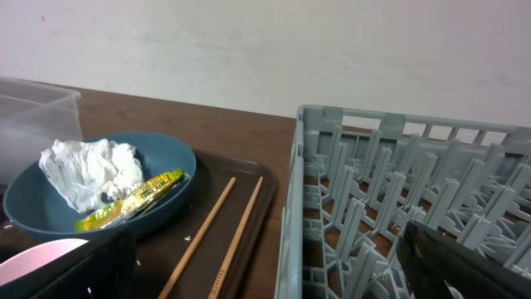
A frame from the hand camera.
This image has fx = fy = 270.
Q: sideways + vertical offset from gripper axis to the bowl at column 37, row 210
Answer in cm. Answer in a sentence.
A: The gripper should go 25.2 centimetres to the left and 11.5 centimetres down.
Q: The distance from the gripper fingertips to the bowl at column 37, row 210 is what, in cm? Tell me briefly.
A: Around 32.4 centimetres, I'd say.
